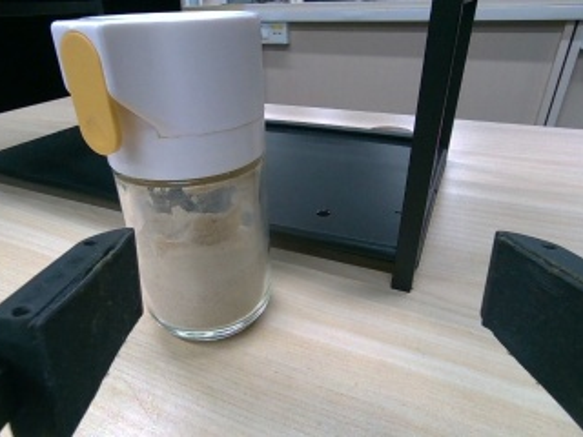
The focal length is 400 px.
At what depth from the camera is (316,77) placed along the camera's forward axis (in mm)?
1643

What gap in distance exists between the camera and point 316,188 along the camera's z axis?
1.008 ft

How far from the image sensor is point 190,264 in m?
0.15

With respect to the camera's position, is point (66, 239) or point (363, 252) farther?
point (66, 239)

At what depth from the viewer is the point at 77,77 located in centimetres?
10.6

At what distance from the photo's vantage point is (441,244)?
0.26 metres

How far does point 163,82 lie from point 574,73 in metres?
1.59

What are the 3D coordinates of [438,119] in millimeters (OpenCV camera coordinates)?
(63, -43, 175)

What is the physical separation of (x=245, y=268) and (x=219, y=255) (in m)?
0.02

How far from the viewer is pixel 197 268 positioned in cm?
15.5

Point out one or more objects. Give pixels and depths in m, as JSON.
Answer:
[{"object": "jar", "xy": [192, 182], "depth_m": 0.132}]

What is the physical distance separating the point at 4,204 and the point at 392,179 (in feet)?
1.03

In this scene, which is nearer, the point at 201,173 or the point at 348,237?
the point at 201,173

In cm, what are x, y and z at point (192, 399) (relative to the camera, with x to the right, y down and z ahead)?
(-4.0, 7.4, 15.8)

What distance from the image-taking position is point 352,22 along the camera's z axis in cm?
147.9

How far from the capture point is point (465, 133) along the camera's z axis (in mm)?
462

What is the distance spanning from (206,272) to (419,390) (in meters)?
0.10

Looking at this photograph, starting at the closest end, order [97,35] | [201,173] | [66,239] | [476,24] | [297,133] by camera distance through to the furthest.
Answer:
[97,35], [201,173], [66,239], [297,133], [476,24]
